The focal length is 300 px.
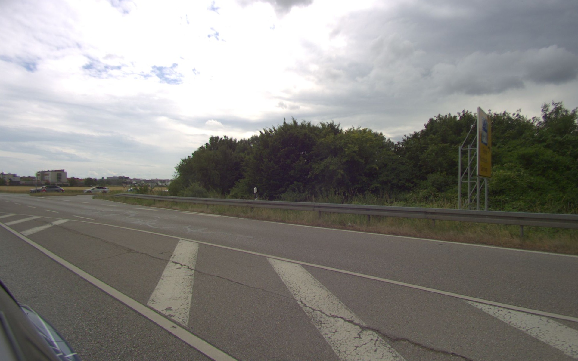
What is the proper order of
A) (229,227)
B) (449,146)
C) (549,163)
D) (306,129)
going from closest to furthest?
(229,227), (549,163), (449,146), (306,129)

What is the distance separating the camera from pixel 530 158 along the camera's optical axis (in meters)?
15.5

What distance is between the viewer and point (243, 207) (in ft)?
47.3

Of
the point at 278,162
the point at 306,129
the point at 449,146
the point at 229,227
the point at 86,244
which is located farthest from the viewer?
the point at 306,129

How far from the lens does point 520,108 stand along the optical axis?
61.3 ft

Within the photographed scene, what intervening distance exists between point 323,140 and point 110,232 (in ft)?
47.1

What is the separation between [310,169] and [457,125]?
10.1 meters

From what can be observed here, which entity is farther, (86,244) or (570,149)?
(570,149)

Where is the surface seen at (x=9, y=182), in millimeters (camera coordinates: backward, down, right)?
(-68441, 674, -62616)

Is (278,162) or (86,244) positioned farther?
(278,162)

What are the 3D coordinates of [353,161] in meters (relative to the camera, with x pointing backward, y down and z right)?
(-20.00, -1.19, 4.59)

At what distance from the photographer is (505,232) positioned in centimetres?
754

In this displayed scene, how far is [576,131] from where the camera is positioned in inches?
637

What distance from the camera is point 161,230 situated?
9817mm

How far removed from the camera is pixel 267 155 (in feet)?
76.0

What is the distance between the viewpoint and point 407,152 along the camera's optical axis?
2125 cm

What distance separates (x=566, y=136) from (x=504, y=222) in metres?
14.6

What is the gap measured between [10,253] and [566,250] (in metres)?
11.9

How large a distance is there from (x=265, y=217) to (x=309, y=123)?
612 inches

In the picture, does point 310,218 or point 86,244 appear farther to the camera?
point 310,218

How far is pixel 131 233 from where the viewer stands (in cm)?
914

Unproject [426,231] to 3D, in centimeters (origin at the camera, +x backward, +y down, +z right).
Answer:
(-826, 139, 390)

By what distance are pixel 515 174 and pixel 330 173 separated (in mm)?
9748
